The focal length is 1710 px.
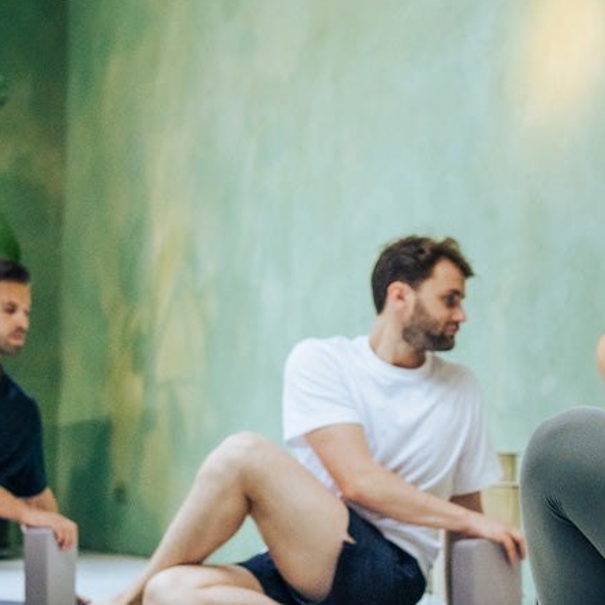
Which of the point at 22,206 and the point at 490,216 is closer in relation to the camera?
the point at 490,216

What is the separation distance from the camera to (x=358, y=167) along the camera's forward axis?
18.1 ft

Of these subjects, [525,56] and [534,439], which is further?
[525,56]

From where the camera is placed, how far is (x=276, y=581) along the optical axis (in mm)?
3519

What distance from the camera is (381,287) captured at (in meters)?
3.69

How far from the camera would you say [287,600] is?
3512mm

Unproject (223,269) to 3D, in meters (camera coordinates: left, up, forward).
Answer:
(0.30, 0.12, 6.48)

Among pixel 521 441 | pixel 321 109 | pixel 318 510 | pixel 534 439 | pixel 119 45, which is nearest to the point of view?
pixel 534 439

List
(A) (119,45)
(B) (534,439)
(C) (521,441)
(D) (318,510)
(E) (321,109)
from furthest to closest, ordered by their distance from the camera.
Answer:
(A) (119,45) → (E) (321,109) → (C) (521,441) → (D) (318,510) → (B) (534,439)

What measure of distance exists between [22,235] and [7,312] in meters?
4.01

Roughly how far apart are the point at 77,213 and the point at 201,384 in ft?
6.26

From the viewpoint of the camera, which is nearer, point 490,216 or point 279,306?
point 490,216

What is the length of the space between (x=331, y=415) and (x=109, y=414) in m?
4.20

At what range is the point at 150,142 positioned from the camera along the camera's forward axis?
289 inches

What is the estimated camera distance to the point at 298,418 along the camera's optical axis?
358 centimetres

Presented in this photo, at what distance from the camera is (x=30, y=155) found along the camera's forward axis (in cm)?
836

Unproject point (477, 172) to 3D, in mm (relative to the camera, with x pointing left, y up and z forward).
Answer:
(-495, 367, 4840)

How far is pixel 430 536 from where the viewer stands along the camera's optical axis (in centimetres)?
361

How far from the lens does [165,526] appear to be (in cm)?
688

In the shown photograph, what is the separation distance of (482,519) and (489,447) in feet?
0.79

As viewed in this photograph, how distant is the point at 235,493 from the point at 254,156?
301 centimetres

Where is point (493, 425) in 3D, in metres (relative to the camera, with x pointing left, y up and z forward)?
(-0.53, -0.34, 4.68)

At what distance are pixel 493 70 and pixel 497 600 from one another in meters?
1.78
